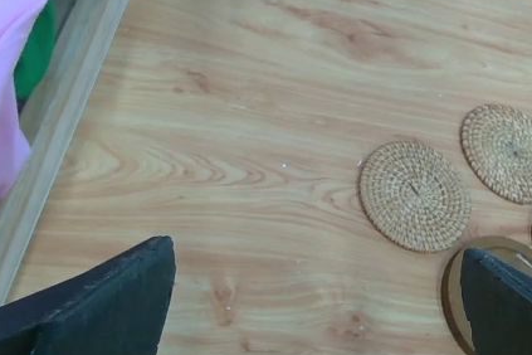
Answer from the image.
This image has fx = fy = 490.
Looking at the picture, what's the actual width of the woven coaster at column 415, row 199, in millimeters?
97

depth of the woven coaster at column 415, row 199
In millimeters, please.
399

